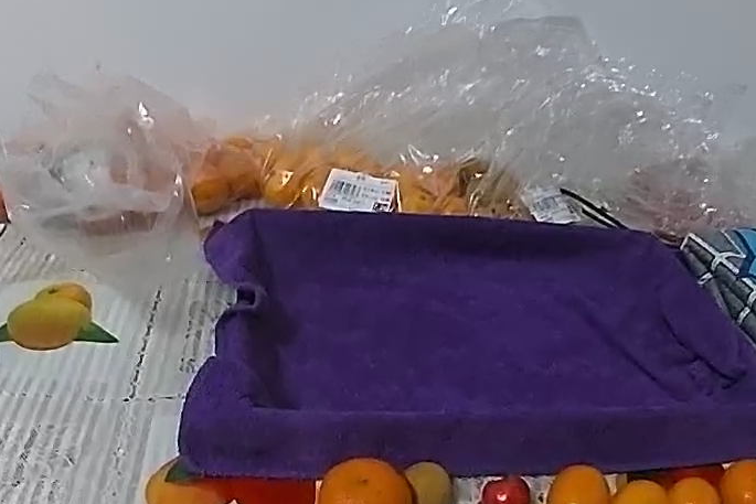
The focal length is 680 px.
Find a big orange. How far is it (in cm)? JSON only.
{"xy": [366, 496], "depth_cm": 29.3}
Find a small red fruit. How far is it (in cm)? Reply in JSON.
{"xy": [508, 496], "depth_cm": 31.2}
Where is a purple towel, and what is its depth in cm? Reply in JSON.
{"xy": [477, 347], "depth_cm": 41.8}
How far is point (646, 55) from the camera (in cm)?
56.2
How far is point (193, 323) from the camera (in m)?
0.42
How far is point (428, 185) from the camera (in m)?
0.53
